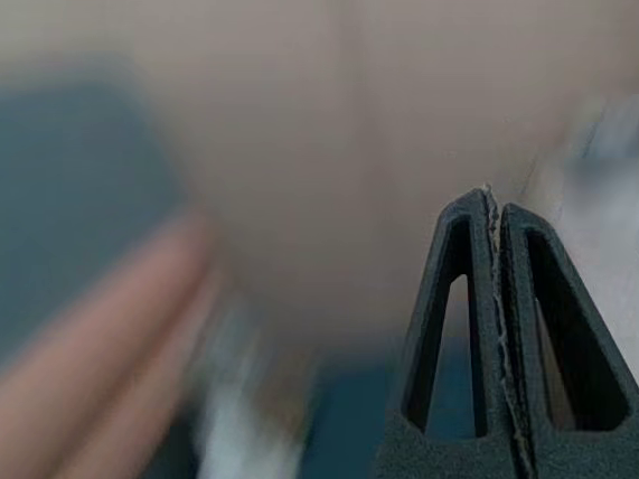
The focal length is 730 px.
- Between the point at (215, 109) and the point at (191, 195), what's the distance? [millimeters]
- Roughly 176 millimeters.
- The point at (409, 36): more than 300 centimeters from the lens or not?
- no
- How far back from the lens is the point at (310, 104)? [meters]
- Roughly 1.419 meters.
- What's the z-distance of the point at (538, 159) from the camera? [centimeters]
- Somewhere near 140.5 centimeters.
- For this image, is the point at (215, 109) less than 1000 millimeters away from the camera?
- no
